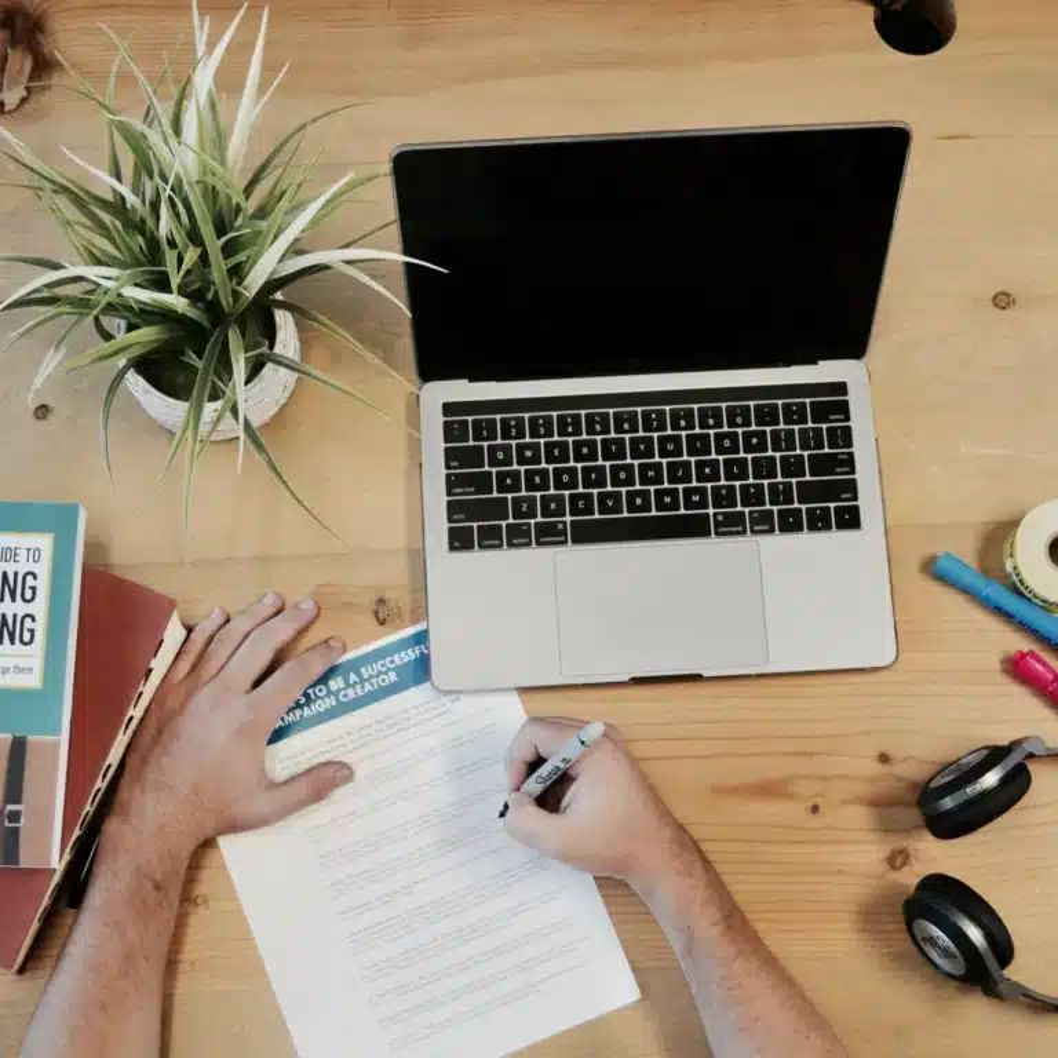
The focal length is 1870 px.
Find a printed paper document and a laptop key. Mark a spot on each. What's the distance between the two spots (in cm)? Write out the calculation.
Printed paper document: pixel (416, 878), depth ≈ 120.6 cm
Laptop key: pixel (641, 529), depth ≈ 124.4 cm
Gap across the image ≈ 26.9 cm
Depth gap = 124.4 - 120.6 = 3.8 cm
Total distance = sqrt(gap across the image^2 + depth gap^2) = sqrt(26.9^2 + 3.8^2) = 27.2 cm
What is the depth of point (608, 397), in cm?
125.3
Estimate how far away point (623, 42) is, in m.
1.352
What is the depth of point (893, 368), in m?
1.294
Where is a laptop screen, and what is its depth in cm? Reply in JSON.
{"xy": [649, 250], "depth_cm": 118.9}
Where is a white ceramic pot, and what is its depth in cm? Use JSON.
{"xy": [256, 390], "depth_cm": 120.5}
